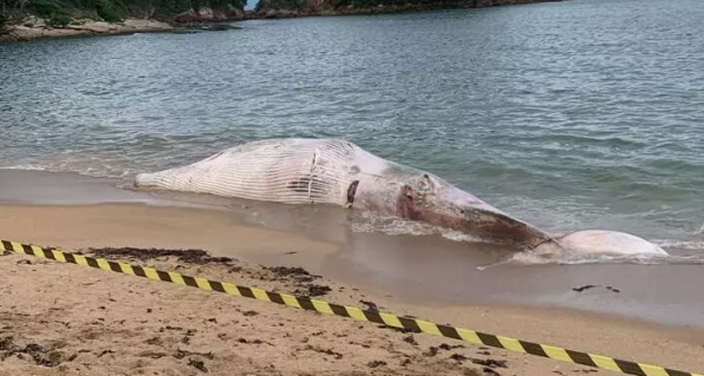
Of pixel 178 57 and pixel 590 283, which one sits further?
pixel 178 57

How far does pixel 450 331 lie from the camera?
15.7 ft

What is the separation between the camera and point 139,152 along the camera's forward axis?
1503 cm

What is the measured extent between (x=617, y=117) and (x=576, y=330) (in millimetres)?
11426

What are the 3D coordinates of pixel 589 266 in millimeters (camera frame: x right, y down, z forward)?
(2440, 811, 7128)

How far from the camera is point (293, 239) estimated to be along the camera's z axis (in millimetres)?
8484

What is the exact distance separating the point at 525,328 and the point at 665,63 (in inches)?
898

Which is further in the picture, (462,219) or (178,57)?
(178,57)

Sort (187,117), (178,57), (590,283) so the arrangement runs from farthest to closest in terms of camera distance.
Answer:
(178,57) → (187,117) → (590,283)

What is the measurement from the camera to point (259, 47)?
195 ft

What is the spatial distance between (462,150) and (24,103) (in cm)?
1803

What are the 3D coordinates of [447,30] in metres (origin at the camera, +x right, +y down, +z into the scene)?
(9.40, -15.45, 67.89)

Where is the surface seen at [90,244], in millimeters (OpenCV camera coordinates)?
(-3127, 675, 8273)

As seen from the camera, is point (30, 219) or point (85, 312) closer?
point (85, 312)

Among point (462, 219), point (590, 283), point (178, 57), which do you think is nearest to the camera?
point (590, 283)

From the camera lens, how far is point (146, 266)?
23.3 ft

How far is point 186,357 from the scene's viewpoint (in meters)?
4.68

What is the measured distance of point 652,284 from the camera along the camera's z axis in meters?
6.62

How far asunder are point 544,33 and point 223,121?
36400mm

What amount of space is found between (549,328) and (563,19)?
2724 inches

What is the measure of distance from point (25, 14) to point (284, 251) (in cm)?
7854

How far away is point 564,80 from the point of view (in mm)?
22675

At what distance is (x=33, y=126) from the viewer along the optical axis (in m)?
19.3
